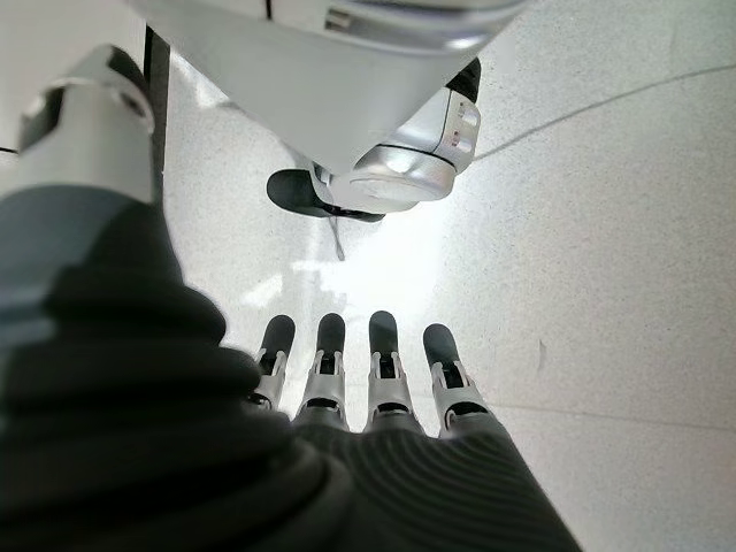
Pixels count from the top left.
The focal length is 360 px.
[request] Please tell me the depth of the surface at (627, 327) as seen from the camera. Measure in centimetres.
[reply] 57.7
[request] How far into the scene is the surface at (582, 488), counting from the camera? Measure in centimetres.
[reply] 60.5
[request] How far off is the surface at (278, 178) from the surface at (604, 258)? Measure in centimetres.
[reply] 51.3
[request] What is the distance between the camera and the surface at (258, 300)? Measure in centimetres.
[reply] 57.9
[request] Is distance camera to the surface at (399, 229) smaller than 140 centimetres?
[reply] Yes
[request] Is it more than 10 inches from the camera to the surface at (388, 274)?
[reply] Yes
